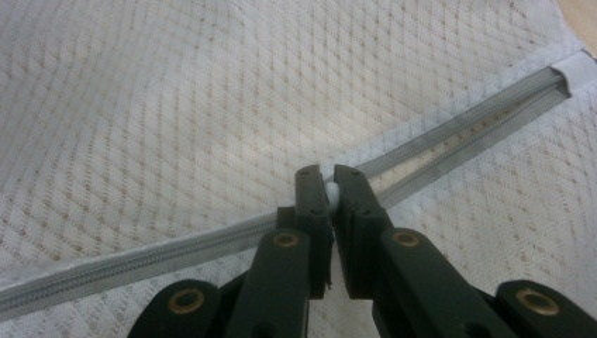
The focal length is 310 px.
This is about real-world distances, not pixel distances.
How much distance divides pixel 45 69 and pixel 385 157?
16.4 centimetres

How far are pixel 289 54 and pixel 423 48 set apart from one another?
0.218ft

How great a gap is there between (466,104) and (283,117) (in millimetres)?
88

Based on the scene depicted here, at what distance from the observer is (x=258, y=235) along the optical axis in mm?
106

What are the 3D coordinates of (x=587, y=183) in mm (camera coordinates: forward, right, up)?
(134, 128, -6)

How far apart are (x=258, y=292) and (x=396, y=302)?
0.095 feet

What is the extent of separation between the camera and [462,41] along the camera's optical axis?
15.2 centimetres

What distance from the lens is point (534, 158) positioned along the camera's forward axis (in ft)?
0.452

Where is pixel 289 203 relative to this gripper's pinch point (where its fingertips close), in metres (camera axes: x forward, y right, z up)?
(0.010, -0.012, -0.005)

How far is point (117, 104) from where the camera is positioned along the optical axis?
0.139 metres

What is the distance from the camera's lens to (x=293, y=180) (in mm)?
127

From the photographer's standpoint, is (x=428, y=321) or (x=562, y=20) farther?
(x=562, y=20)

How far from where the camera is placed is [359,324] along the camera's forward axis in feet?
0.341

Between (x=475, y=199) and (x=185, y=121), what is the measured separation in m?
0.136

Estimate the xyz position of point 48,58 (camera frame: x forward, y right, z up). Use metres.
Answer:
(0.146, -0.120, 0.054)

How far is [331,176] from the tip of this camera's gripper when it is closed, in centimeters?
1.3

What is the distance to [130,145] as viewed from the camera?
0.135 metres

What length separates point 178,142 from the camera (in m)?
0.138

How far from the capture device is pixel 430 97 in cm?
14.7

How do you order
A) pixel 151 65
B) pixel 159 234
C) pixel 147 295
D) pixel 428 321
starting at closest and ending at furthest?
pixel 428 321 < pixel 147 295 < pixel 159 234 < pixel 151 65

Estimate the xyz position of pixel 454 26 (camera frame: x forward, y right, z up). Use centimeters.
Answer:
(15.2, 7.9, 7.2)

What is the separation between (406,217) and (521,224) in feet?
0.185

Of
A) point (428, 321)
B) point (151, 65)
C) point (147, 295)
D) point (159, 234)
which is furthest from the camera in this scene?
point (151, 65)

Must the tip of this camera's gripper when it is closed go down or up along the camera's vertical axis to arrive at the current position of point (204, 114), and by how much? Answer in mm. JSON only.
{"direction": "up", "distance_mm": 34}

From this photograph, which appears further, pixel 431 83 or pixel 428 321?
pixel 431 83

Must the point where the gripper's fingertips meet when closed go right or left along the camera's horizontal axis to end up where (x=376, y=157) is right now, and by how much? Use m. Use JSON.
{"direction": "right", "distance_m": 0.024}

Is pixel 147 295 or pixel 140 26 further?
pixel 140 26
